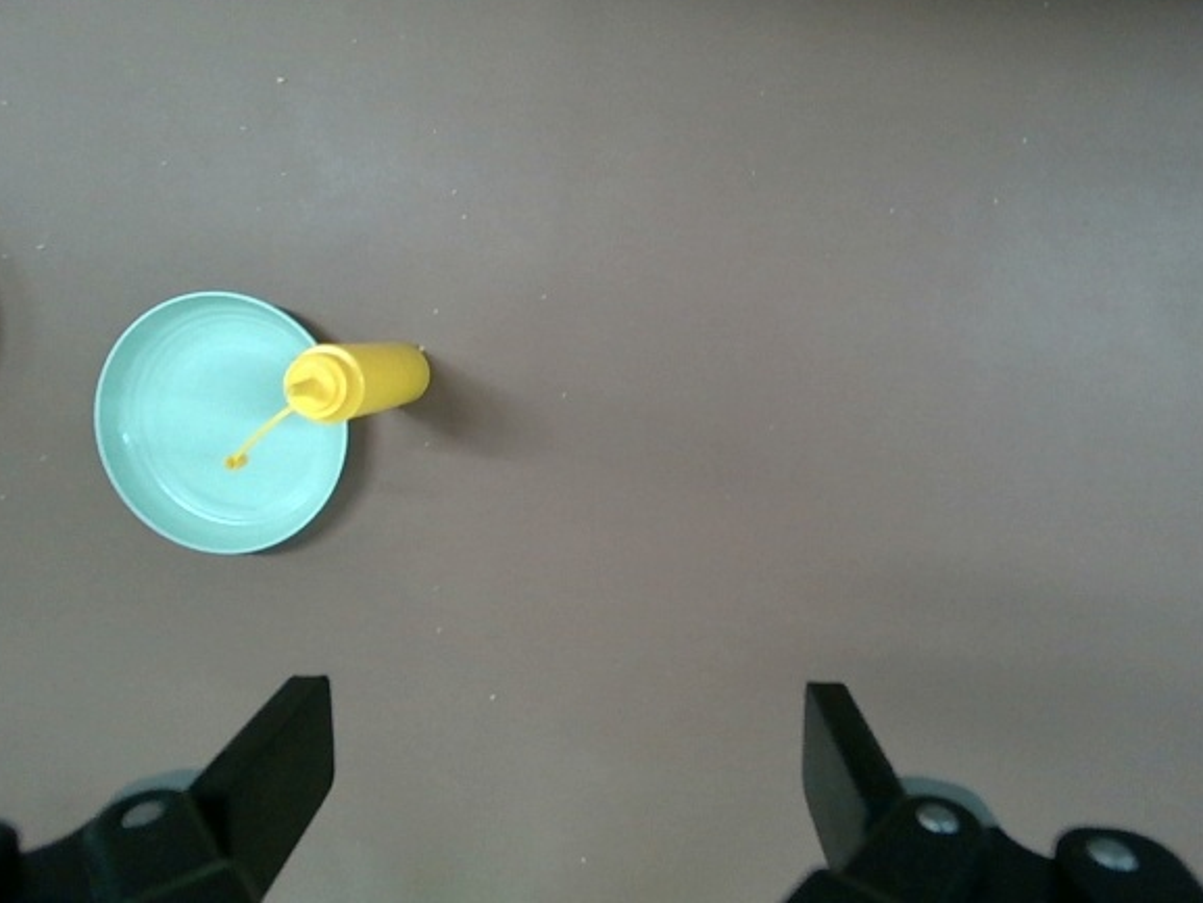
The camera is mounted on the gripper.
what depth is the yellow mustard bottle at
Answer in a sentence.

The range from the camera to the yellow mustard bottle is 0.512 m.

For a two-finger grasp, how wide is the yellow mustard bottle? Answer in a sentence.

Edge to edge, the yellow mustard bottle spans 0.045 m.

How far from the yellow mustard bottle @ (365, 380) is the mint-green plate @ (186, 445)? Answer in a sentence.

In the real scene, the mint-green plate and the yellow mustard bottle are separated by 0.216 m, point to point.

